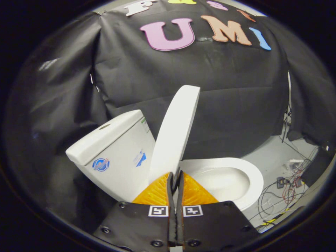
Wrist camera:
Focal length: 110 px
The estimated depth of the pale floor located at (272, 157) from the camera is 22 inches.
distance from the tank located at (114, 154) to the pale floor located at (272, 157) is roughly 38 inches
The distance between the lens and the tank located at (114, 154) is 10 inches.
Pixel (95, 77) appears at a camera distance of 19 inches.
